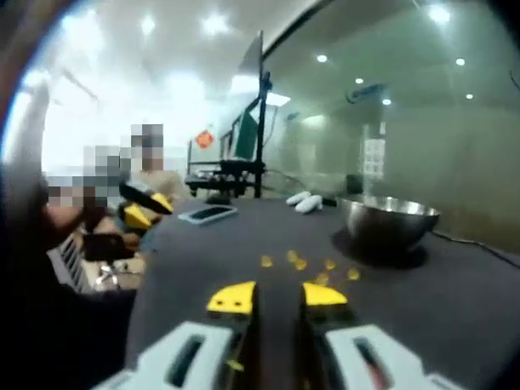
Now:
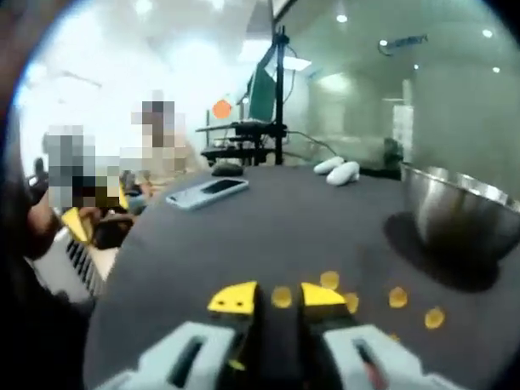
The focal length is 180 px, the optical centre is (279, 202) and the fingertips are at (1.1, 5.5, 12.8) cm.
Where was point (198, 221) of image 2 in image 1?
[199, 238]
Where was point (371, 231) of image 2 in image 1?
[324, 243]
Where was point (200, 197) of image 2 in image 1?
[199, 219]
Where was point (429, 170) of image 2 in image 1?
[356, 198]
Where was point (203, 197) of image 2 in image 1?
[201, 219]
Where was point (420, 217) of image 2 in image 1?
[349, 229]
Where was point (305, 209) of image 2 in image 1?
[278, 227]
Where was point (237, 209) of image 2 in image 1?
[228, 230]
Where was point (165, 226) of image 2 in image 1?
[173, 240]
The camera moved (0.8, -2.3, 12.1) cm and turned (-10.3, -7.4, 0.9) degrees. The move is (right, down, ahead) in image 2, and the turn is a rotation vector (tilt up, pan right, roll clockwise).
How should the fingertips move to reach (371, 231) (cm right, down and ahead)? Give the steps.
In image 1: (324, 243)
Lens distortion: too large to triangulate
Estimated depth ≈ 20.8 cm
Right of the camera ≈ 11.9 cm
Down from the camera ≈ 3.7 cm
From the fingertips = (right, down, depth) - fingertips = (11.9, 3.7, 20.8) - (1.1, 5.5, 12.8) = (10.8, -1.8, 8.0) cm
Is that point where the fingertips would close? no
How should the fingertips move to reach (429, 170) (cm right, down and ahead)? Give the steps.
In image 1: (356, 198)
Lens distortion: too large to triangulate
Estimated depth ≈ 19.5 cm
Right of the camera ≈ 22.3 cm
Down from the camera ≈ -4.7 cm
From the fingertips = (right, down, depth) - fingertips = (22.3, -4.7, 19.5) - (1.1, 5.5, 12.8) = (21.2, -10.2, 6.7) cm
Is that point where the fingertips would close? no
